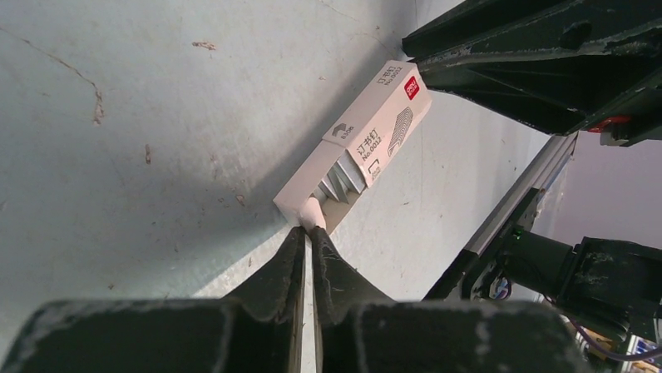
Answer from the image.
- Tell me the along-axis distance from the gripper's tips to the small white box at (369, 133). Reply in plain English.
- The small white box is 34 millimeters ahead.
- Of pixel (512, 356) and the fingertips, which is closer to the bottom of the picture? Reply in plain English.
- Pixel (512, 356) is nearer the bottom of the picture than the fingertips.
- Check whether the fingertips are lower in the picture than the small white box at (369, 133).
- Yes.
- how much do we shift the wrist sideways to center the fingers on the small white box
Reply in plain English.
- For the small white box: 26 millimeters to the right.
